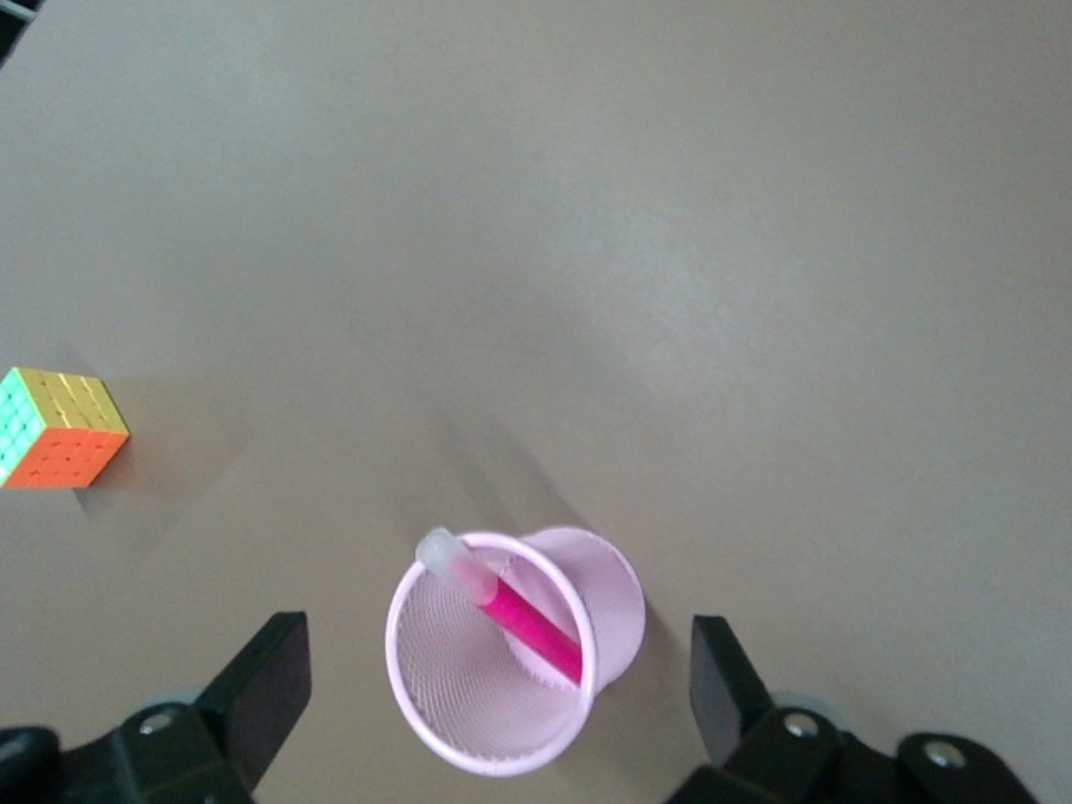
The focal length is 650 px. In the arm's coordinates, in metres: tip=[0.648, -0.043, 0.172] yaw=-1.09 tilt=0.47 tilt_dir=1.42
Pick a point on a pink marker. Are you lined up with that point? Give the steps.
Pink marker: at (535, 620)
Where the gripper would land: (589, 617)
Offset right in the image ≈ -0.037 m
Offset up in the image ≈ -0.008 m
Image right, in the arm's axes = (cos(yaw), sin(yaw)) = (cos(-1.09), sin(-1.09)) = (0.462, -0.887)
Image up, in the arm's axes = (-sin(yaw), cos(yaw)) = (0.887, 0.462)
Move = offset right · image right + offset up · image up = -0.037 · (0.462, -0.887) + (-0.008) · (0.887, 0.462) = (-0.024, 0.029) m
Target = tip + move = (0.648, -0.043) + (-0.024, 0.029) = (0.624, -0.014) m
Length of the move = √((-0.024)² + 0.029²) = 0.038 m
Lined up (within 0.02 m)? 0.038 ≥ 0.02, so no
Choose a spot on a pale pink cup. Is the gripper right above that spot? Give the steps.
Pale pink cup: at (613, 592)
Where the gripper would land: (589, 617)
Offset right in the image ≈ -0.012 m (as if seen from straight overhead; perspective puts the point's pixel right of the landing spot)
Offset up in the image ≈ 0.002 m
Image right, in the arm's axes = (cos(yaw), sin(yaw)) = (cos(-1.09), sin(-1.09)) = (0.462, -0.887)
Image up, in the arm's axes = (-sin(yaw), cos(yaw)) = (0.887, 0.462)
Move = offset right · image right + offset up · image up = -0.012 · (0.462, -0.887) + 0.002 · (0.887, 0.462) = (-0.004, 0.012) m
Target = tip + move = (0.648, -0.043) + (-0.004, 0.012) = (0.644, -0.031) m
Length of the move = √((-0.004)² + 0.012²) = 0.013 m
Lined up (within 0.02 m)? 0.013 < 0.02, so yes
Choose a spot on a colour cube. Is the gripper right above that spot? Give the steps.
Colour cube: at (59, 429)
Where the gripper would land: (589, 617)
Offset right in the image ≈ -0.378 m
Offset up in the image ≈ 0.099 m
Image right, in the arm's axes = (cos(yaw), sin(yaw)) = (cos(-1.09), sin(-1.09)) = (0.462, -0.887)
Image up, in the arm's axes = (-sin(yaw), cos(yaw)) = (0.887, 0.462)
Move = offset right · image right + offset up · image up = -0.378 · (0.462, -0.887) + 0.099 · (0.887, 0.462) = (-0.087, 0.381) m
Target = tip + move = (0.648, -0.043) + (-0.087, 0.381) = (0.561, 0.338) m
Length of the move = √((-0.087)² + 0.381²) = 0.391 m
Lined up (within 0.02 m)? 0.391 ≥ 0.02, so no
